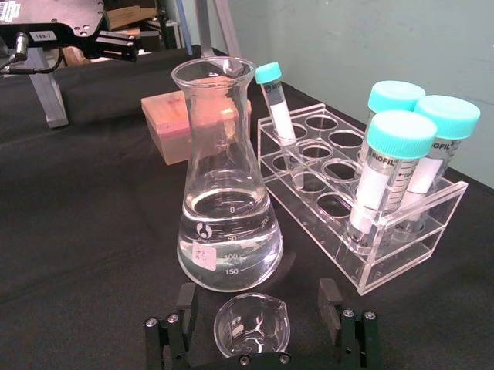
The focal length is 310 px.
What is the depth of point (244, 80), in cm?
15.3
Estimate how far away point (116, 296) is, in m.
0.225
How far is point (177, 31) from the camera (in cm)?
146.8
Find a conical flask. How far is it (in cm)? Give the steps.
Pixel: (230, 240)
Endpoints: (224, 57), (231, 292)
Apparent span = sqrt((231 - 224)^2 + (292 - 57)^2) = 235 px
Actual span: about 15.9 cm
Distance = focal length * actual span / apparent span = 310 * 15.9 / 235 = 21.0 cm
